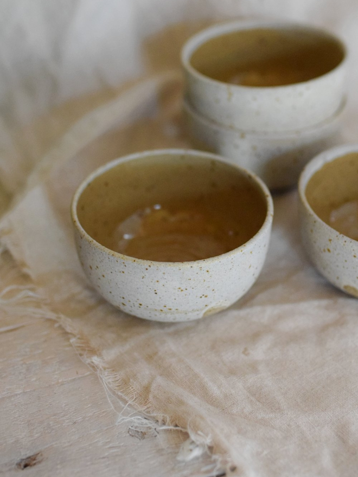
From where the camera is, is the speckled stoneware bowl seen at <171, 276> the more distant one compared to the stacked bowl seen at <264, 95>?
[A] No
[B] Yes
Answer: [A] No
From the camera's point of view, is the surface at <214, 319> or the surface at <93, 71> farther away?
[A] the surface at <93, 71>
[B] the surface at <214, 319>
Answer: [A] the surface at <93, 71>
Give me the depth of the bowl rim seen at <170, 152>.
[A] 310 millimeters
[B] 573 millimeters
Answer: [B] 573 millimeters
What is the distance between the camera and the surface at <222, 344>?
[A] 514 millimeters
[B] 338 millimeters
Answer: [A] 514 millimeters
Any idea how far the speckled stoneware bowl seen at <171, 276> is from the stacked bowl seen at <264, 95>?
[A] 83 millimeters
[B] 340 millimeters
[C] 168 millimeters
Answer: [C] 168 millimeters
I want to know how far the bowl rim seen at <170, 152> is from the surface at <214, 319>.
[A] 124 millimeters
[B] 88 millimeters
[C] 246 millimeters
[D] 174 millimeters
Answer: [A] 124 millimeters
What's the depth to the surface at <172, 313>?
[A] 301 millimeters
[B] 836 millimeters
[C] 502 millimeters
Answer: [C] 502 millimeters
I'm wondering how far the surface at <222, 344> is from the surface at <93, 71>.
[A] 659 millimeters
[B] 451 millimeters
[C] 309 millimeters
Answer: [C] 309 millimeters
